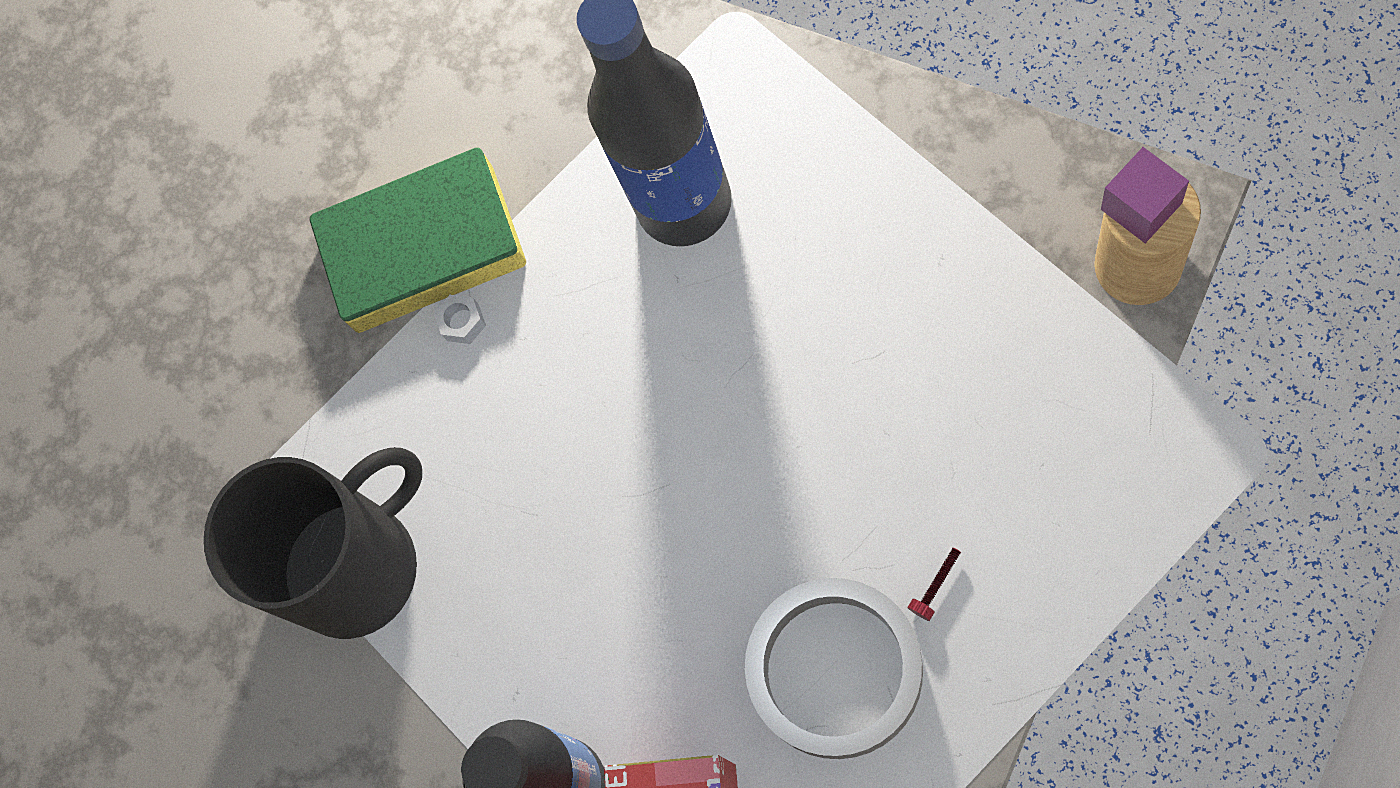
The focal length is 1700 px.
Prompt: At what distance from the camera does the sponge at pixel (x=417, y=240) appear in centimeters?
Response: 103.0 centimetres

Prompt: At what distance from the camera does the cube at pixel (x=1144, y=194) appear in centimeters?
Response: 88.0 centimetres

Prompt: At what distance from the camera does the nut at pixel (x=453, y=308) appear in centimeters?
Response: 103.8 centimetres

